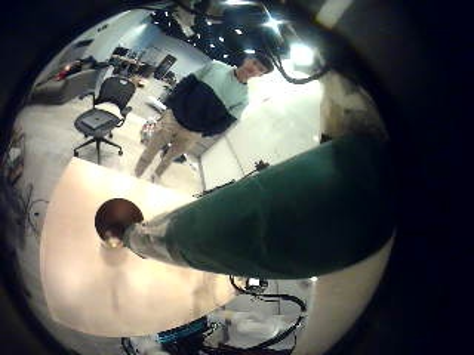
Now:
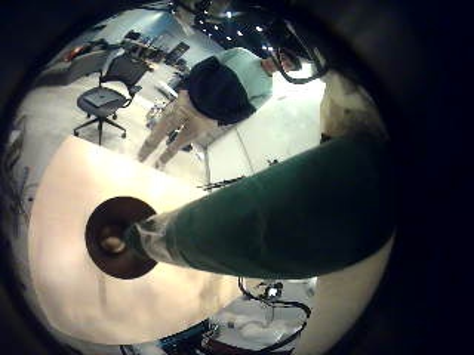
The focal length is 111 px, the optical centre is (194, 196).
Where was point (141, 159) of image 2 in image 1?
[138, 173]
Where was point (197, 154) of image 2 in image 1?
[191, 164]
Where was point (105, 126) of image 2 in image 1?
[103, 145]
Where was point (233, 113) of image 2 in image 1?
[214, 124]
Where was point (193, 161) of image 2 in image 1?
[188, 172]
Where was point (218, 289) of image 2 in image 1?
[214, 287]
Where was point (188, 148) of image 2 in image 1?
[182, 159]
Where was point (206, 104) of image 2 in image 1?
[189, 118]
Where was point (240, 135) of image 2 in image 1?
[230, 141]
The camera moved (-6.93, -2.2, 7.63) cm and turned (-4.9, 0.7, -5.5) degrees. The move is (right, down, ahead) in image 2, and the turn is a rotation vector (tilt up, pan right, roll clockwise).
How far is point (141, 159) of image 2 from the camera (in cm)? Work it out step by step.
Same point in image 1: (138, 173)
Lens distortion: small
Without the rotation = (138, 173) rotated by (4.9, -0.7, 5.5) degrees = (138, 157)
Shift in x = 138 − 141 = -3 px, too small to triangulate
Depth ≈ 125.4 cm
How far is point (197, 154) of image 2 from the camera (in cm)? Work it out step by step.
Same point in image 1: (191, 164)
Lens distortion: small
Without the rotation = (191, 164) rotated by (4.9, -0.7, 5.5) degrees = (193, 153)
Shift in x = 193 − 197 = -4 px, too small to triangulate
Depth ≈ 230.3 cm
